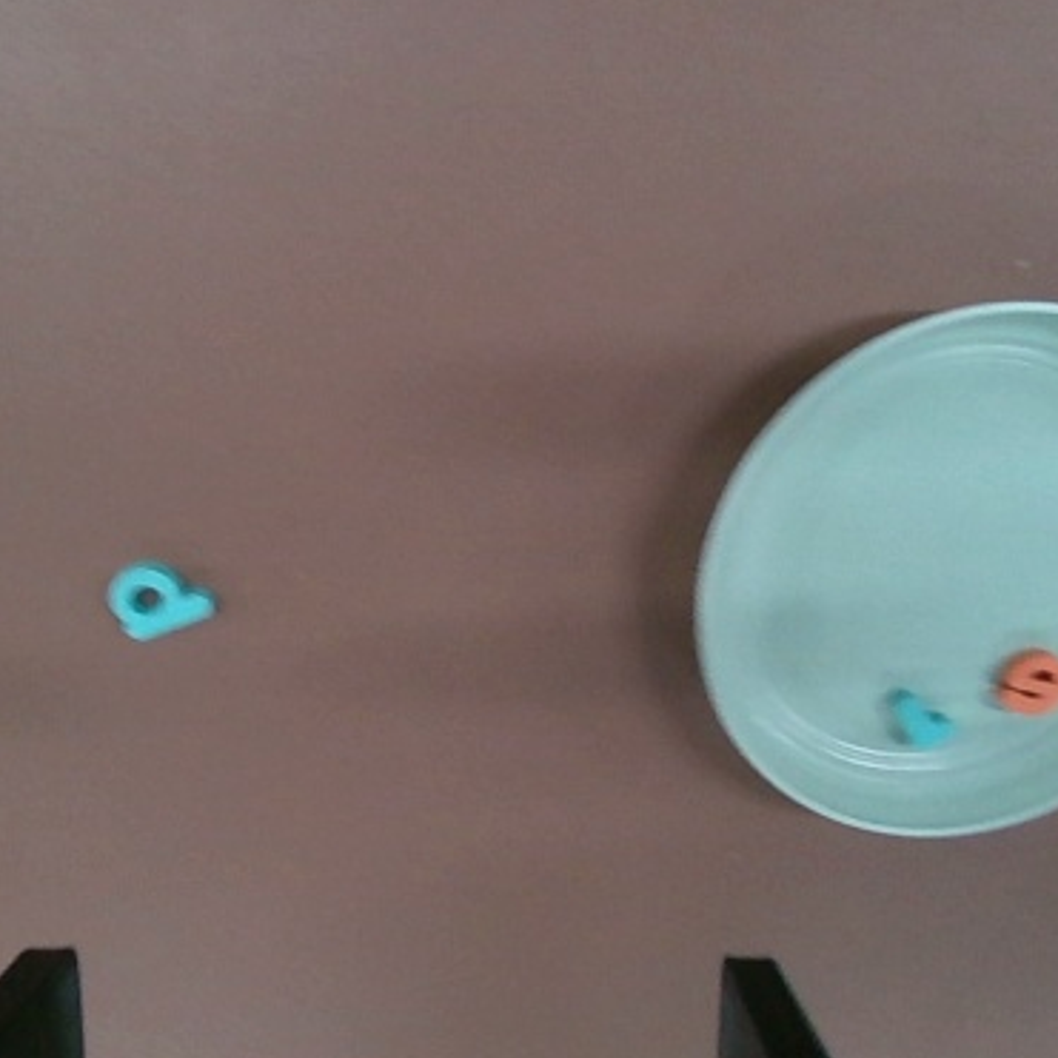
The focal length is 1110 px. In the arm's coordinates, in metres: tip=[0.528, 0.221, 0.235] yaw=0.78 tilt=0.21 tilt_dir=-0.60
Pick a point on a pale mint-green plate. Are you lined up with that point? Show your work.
Pale mint-green plate: pixel (1010, 477)
Going straight down, the gripper lands at: (416, 531)
Gap right in the image ≈ 0.212 m
Gap up in the image ≈ 0.015 m
Image right, in the arm's axes = (cos(yaw), sin(yaw)) = (cos(0.78), sin(0.78)) = (0.711, 0.703)
Image up, in the arm's axes = (-sin(yaw), cos(yaw)) = (-0.703, 0.711)
Move = gap right × image right + gap up × image up = 0.212 × (0.711, 0.703) + 0.015 × (-0.703, 0.711) = (0.140, 0.160) m
Target = tip + move = (0.528, 0.221) + (0.140, 0.160) = (0.668, 0.381) m
Length of the move = √(0.140² + 0.160²) = 0.213 m
Lined up (within 0.02 m)? 0.213 ≥ 0.02, so no
